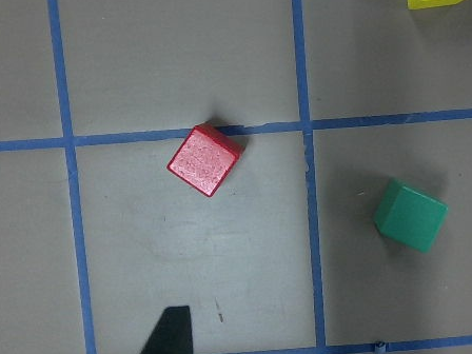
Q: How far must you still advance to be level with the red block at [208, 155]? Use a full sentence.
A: Counting only the direction the gripper points, the red block at [208, 155] is ahead of the jaw tips by 0.28 meters.
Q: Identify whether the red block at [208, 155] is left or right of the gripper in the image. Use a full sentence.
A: To line up with the red block at [208, 155], the gripper must shift left.
